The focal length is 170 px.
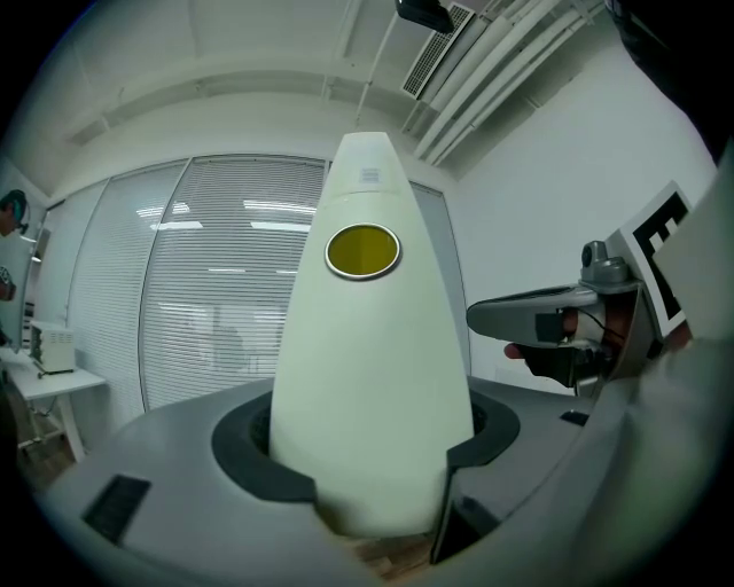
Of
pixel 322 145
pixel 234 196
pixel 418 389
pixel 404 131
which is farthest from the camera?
pixel 404 131

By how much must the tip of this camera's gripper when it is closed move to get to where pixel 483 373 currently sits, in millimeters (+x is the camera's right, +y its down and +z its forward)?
(821, 550, 937)

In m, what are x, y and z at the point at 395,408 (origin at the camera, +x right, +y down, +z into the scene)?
(0.011, 0.048, 0.062)

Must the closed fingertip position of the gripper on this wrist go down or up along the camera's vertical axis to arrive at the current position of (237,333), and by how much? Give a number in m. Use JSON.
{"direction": "down", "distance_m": 0.172}

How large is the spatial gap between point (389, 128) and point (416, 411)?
2488 millimetres

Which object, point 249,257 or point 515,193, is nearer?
point 249,257

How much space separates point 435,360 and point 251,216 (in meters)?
1.241

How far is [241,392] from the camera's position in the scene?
0.224ft

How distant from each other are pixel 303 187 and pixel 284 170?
0.756ft

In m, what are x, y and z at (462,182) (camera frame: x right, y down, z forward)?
(1.007, -1.145, 1.547)

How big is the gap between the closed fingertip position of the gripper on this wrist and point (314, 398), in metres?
0.054

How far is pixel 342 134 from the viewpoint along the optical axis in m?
1.324

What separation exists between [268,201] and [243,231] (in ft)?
0.869

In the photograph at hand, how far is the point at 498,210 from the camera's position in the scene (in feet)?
3.819

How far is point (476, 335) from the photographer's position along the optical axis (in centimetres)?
117.4

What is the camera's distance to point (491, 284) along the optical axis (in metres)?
1.145

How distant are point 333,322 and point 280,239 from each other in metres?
1.055

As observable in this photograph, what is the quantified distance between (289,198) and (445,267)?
1.262m

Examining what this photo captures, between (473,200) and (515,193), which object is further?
(473,200)

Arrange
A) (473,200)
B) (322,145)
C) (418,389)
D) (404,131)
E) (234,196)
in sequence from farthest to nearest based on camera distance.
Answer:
1. (404,131)
2. (473,200)
3. (322,145)
4. (234,196)
5. (418,389)

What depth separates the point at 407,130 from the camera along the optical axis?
1.718 meters

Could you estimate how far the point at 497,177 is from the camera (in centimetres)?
118.1

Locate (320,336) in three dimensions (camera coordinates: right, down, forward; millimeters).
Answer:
(-23, 22, 80)

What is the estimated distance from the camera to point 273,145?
1061 mm

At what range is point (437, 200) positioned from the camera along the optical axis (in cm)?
152.4

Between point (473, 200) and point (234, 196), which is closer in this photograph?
point (234, 196)

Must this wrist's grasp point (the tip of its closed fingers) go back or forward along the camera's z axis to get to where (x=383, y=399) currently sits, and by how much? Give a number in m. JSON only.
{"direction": "back", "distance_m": 0.045}
